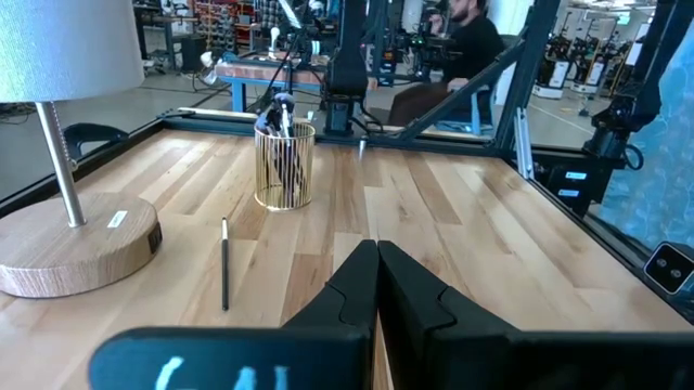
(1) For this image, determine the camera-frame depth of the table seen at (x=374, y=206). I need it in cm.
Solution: Approximately 50.9 cm
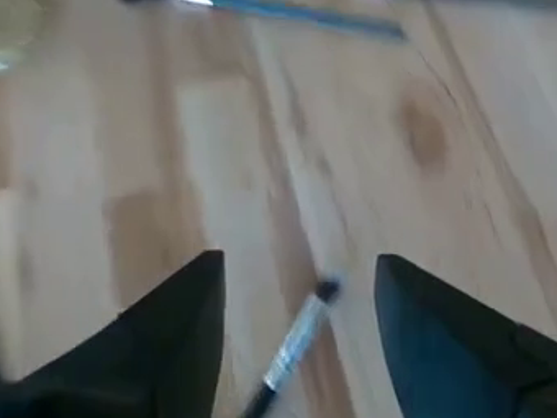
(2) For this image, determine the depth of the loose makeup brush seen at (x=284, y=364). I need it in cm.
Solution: Approximately 22.0 cm
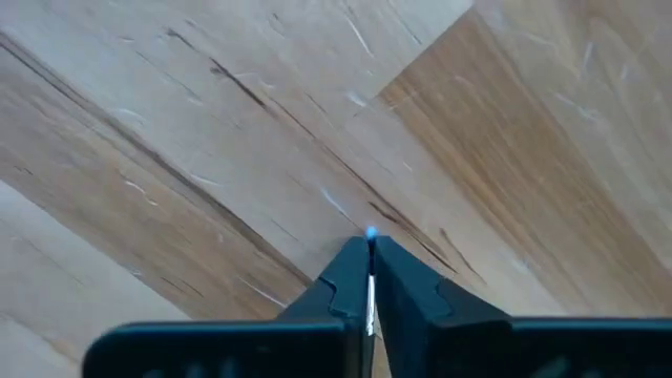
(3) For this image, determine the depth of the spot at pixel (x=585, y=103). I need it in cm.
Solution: Approximately 8.0 cm
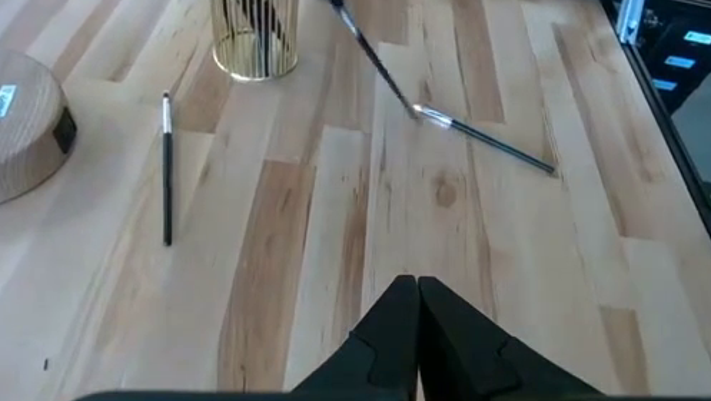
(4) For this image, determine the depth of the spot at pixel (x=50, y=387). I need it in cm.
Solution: Approximately 26.4 cm
